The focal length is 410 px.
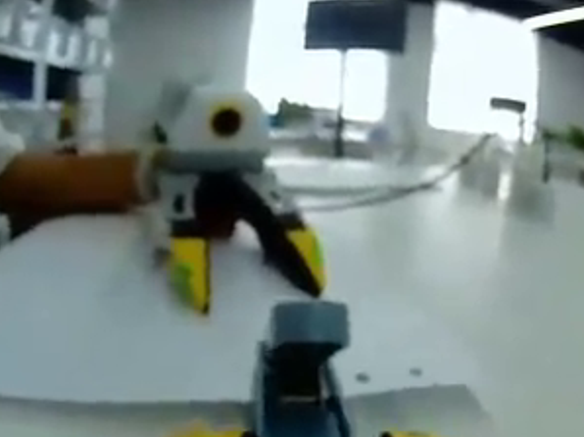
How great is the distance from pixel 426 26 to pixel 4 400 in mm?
5424

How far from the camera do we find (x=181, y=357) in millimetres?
177

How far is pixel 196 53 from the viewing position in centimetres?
446.0

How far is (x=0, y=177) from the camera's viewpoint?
40.8cm

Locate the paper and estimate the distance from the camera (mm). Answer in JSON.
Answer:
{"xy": [89, 328], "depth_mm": 196}

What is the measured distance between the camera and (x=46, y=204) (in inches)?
16.35

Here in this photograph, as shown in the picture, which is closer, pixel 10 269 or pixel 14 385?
pixel 14 385

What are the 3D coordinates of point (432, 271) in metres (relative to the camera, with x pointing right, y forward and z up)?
(0.105, 0.300, -0.039)

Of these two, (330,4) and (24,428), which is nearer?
(24,428)

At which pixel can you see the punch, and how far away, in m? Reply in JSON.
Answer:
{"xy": [304, 385], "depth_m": 0.114}

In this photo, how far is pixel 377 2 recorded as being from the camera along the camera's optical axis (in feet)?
7.036

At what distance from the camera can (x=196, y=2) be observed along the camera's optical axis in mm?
4349

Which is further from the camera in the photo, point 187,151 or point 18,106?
point 18,106

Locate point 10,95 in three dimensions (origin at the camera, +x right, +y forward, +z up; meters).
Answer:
(-1.632, 1.946, 0.741)

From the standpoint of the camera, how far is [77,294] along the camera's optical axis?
0.766ft

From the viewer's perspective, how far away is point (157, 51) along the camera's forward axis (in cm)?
440.1

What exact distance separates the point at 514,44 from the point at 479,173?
5.333 metres

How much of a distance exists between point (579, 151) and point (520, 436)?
465.2 cm

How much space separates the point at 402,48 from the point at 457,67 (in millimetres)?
3161
